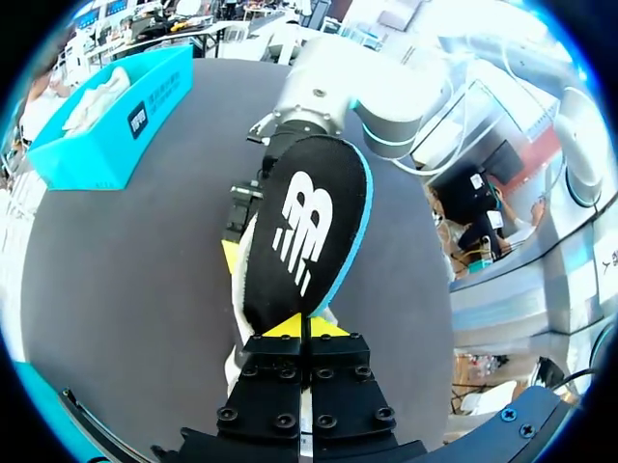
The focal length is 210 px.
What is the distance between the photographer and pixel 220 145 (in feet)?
1.075

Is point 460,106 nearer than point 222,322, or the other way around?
point 222,322

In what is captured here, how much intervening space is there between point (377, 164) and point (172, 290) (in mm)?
468

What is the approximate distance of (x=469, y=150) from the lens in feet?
3.810

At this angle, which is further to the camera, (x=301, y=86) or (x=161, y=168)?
(x=161, y=168)

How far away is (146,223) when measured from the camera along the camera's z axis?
233 mm

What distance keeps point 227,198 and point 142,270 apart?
168mm

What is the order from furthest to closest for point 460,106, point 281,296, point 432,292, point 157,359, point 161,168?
point 460,106, point 432,292, point 161,168, point 157,359, point 281,296

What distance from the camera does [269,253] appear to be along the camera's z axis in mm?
142

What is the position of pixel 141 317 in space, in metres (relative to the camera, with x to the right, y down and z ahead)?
(-0.215, 0.106, 0.184)

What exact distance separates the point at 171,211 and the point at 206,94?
1.180 feet

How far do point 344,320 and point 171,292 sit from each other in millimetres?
238

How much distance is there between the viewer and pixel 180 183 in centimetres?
27.5

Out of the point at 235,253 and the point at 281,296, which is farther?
the point at 235,253

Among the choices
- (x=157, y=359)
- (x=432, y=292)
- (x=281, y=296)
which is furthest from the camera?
(x=432, y=292)

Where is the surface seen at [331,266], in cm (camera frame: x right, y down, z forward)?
(1.3, 1.6, 10.5)

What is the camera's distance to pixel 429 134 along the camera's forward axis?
4.604 feet

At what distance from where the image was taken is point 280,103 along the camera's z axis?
0.696ft

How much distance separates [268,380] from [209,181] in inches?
11.97

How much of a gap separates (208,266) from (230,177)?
15.0 cm

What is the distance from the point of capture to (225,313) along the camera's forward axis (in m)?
0.228

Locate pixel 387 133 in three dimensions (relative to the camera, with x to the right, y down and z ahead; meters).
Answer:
(0.120, -0.154, 0.262)

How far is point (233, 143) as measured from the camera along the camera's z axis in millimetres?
338
